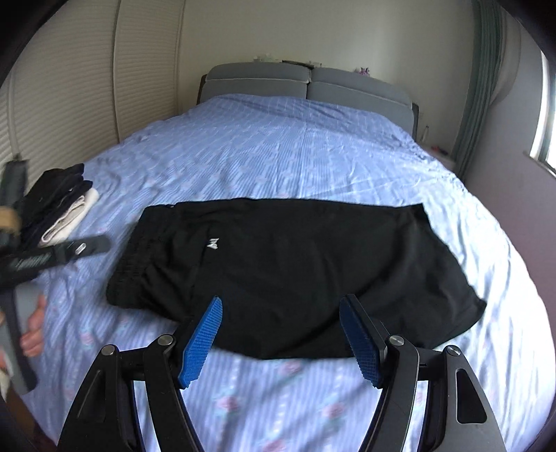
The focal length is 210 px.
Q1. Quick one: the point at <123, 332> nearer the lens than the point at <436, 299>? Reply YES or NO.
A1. YES.

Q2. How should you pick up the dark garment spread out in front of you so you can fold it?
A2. Pinch one edge of the fabric gently, lift it slowly and smooth out any creases as you fold.

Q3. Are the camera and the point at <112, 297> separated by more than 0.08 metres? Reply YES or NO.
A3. YES.

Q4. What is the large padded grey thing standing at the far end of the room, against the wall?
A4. It is the headboard of the bed.

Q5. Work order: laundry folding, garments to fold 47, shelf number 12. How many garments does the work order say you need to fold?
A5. The work order says to fold 47 garments.

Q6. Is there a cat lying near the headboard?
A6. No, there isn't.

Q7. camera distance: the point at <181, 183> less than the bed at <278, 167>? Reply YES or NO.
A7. YES.

